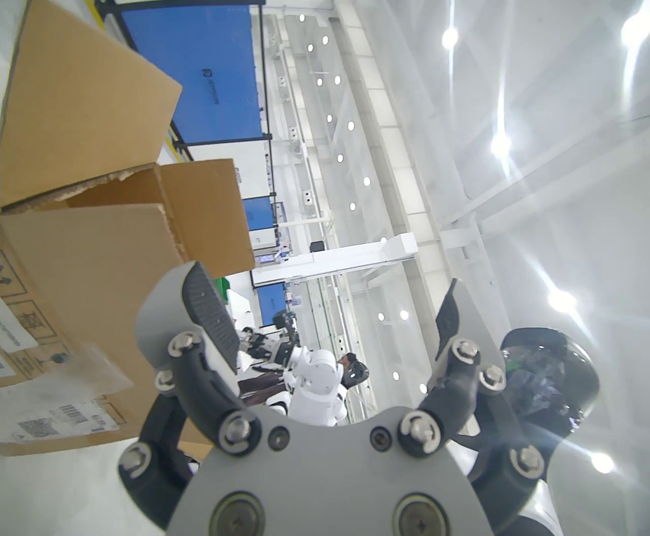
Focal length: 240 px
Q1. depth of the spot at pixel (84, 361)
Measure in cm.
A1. 17.8 cm.

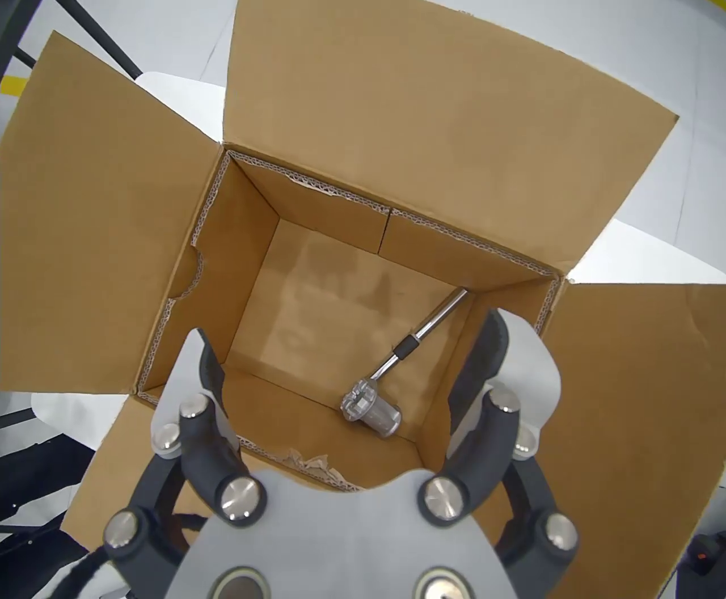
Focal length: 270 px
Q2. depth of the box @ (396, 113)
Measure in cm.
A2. 18.3 cm.

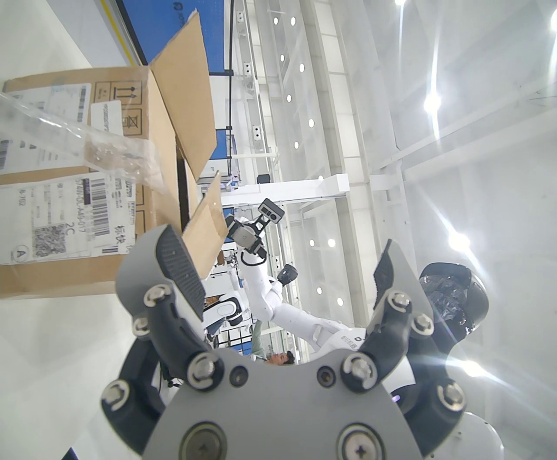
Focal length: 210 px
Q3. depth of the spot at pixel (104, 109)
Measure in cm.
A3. 20.9 cm.

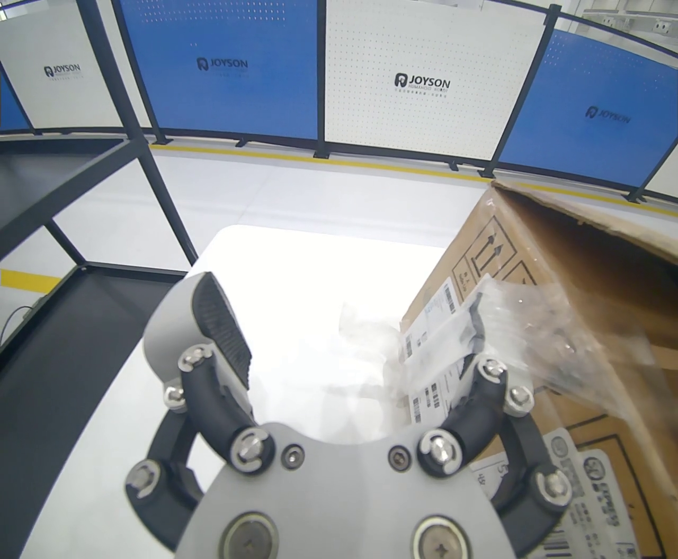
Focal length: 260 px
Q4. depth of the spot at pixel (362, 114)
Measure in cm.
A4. 199.0 cm.

